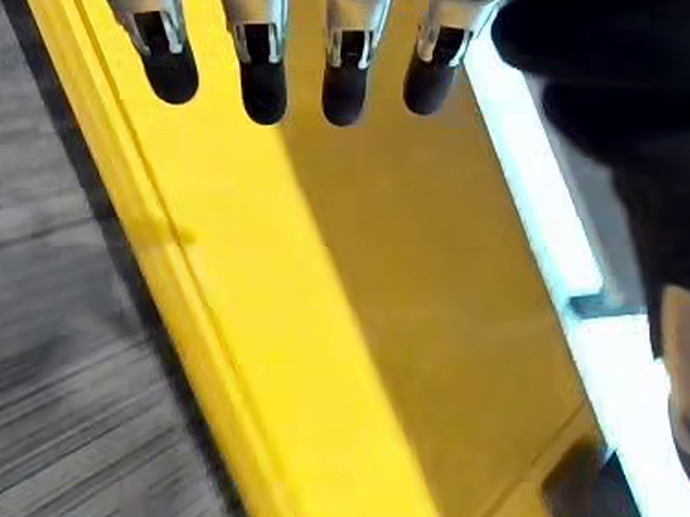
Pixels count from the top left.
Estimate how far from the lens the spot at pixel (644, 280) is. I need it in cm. 7.7 centimetres.
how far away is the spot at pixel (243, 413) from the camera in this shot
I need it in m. 0.415 metres.
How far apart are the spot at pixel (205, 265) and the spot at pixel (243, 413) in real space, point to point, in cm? 11.1 centimetres.
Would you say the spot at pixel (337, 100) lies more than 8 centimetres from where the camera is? Yes.
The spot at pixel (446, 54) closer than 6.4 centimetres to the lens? No.
